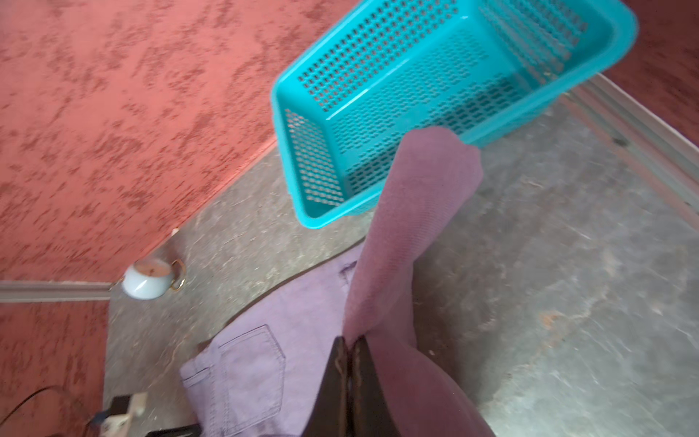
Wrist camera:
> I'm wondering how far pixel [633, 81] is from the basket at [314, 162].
407 millimeters
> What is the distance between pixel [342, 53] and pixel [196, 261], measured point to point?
515 millimeters
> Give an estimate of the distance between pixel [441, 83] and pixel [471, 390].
379 millimeters
